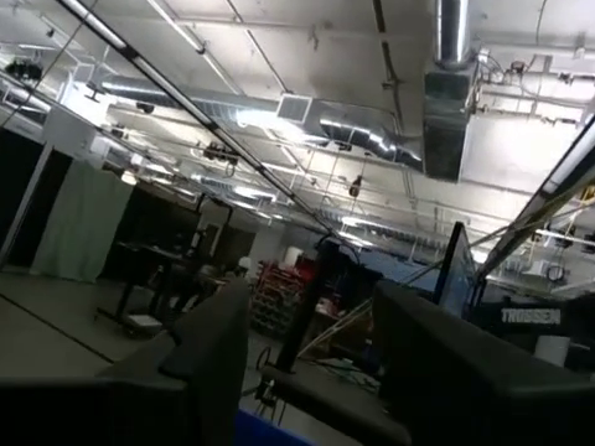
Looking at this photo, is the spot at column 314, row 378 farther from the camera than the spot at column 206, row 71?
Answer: no
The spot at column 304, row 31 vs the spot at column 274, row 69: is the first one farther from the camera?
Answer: no
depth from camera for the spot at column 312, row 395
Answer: ~995mm
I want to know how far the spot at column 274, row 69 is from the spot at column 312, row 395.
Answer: ~2914mm
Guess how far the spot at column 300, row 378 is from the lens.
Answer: ~1074mm
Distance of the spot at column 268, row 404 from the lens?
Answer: ~1097mm
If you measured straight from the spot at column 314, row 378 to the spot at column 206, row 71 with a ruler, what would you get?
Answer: ~3296mm
